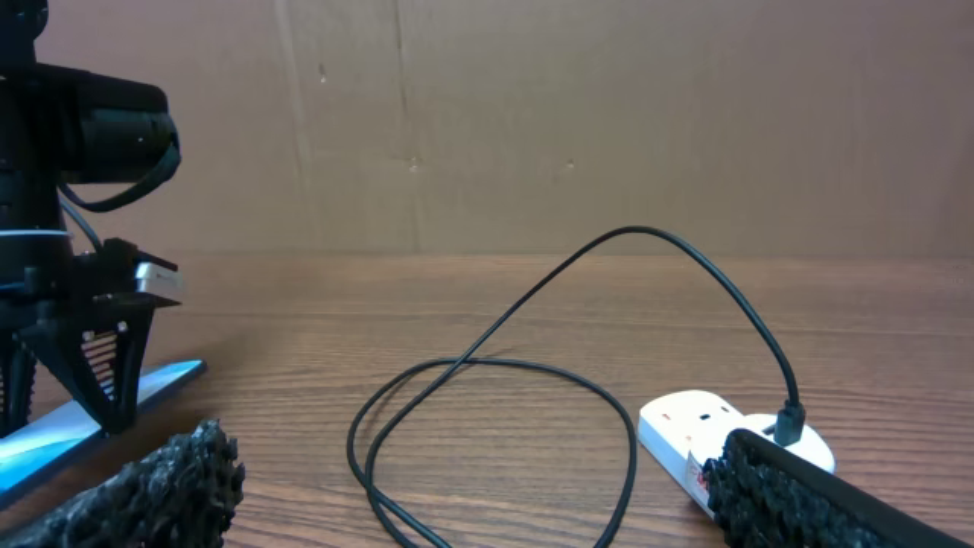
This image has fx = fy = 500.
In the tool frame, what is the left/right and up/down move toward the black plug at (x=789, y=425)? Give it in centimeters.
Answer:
right 15.6; down 10.4
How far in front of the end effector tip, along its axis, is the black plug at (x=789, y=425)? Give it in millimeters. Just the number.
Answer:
125
